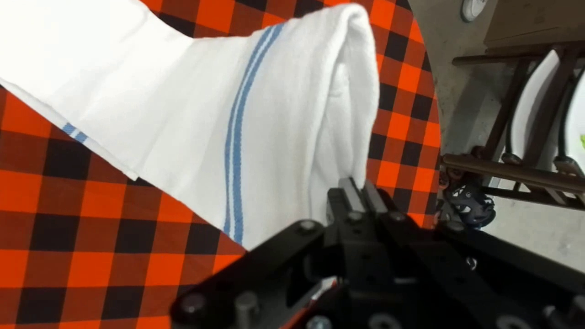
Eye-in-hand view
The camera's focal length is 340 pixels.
**Question:** Is the spot at pixel (379, 156) nearer to the camera than the spot at pixel (29, 306), or the other way round?
[a] the spot at pixel (379, 156) [b] the spot at pixel (29, 306)
**Answer:** b

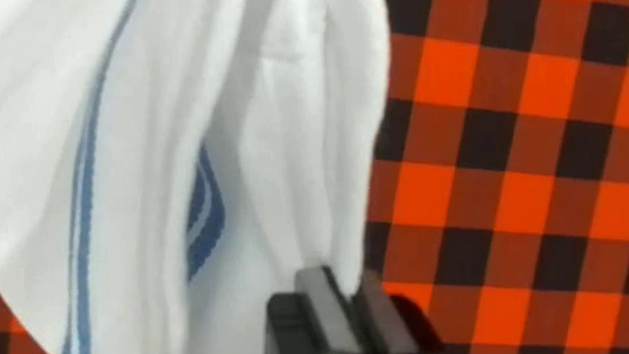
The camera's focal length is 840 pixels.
**Question:** Is the spot at pixel (325, 237) nearer to the camera than the spot at pixel (527, 295), or the other way round?
[a] the spot at pixel (325, 237) [b] the spot at pixel (527, 295)
**Answer:** a

